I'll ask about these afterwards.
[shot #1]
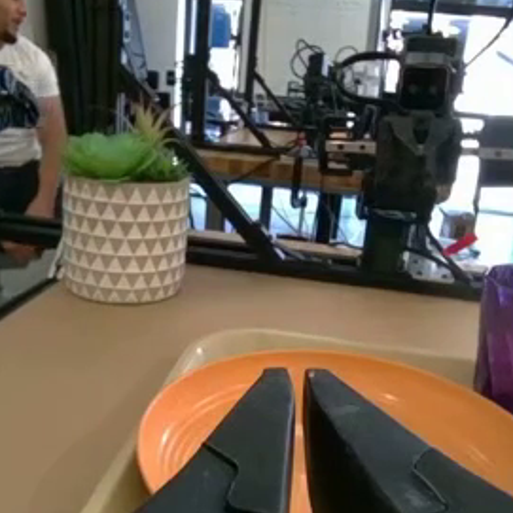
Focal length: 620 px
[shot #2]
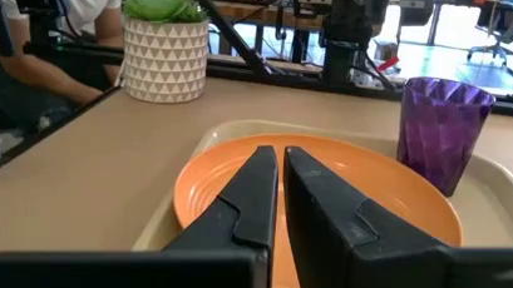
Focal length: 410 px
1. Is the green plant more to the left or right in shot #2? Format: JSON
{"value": "left"}
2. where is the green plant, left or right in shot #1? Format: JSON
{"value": "left"}
